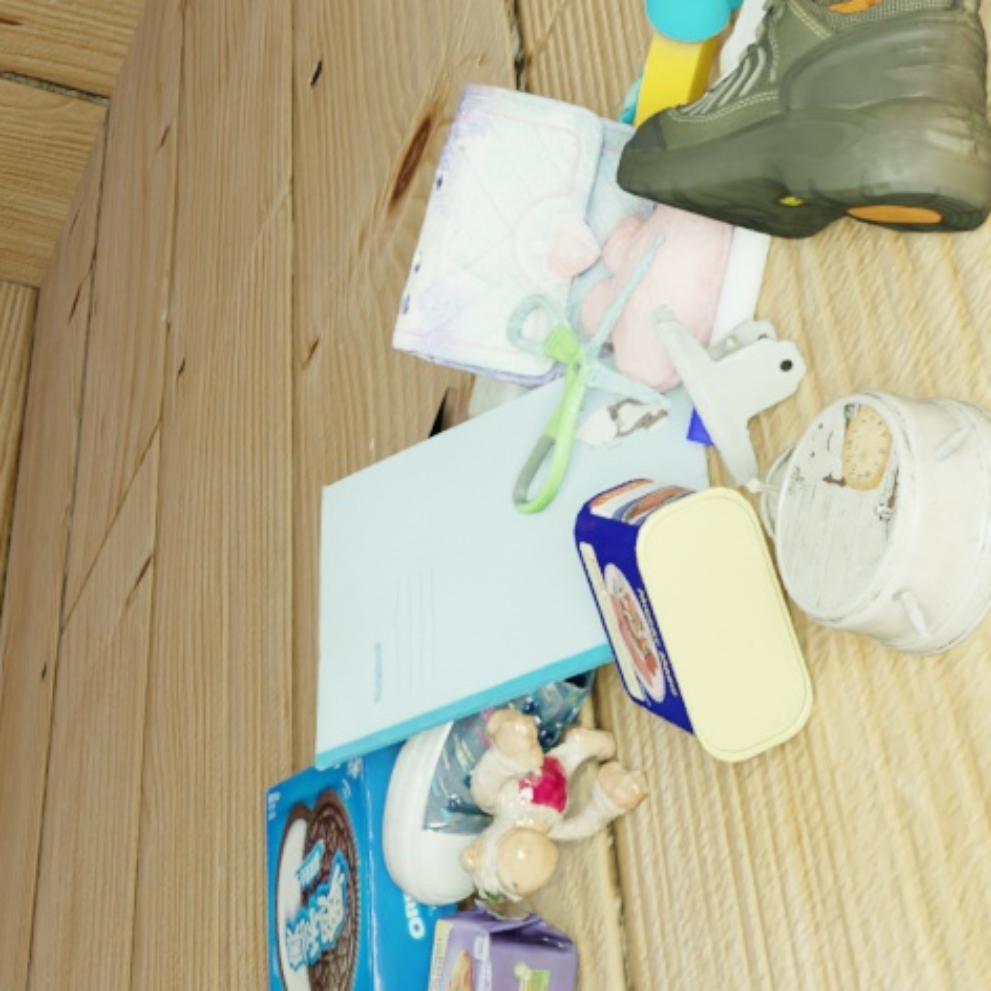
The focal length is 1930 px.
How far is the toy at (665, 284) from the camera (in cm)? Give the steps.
Opposite edges: (689, 212), (630, 377)
Physical size ≈ 9.1 cm
Apparent size = √((689 − 630)² + (377 − 212)²) = 175 px
Depth = focal length × physical size ÷ apparent size = 1930 × 9.1 ÷ 175 = 100.4 cm
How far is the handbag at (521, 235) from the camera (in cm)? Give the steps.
Opposite edges: (561, 100), (486, 376)
Physical size ≈ 16.2 cm
Apparent size = √((561 − 486)² + (376 − 100)²) = 286 px
Depth = focal length × physical size ÷ apparent size = 1930 × 16.2 ÷ 286 = 109.3 cm
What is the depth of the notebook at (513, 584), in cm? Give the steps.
Opposite edges: (317, 621), (709, 475)
Physical size ≈ 22.1 cm
Apparent size = √((709 − 317)² + (621 − 475)²) = 418 px
Depth = focal length × physical size ÷ apparent size = 1930 × 22.1 ÷ 418 = 102.0 cm
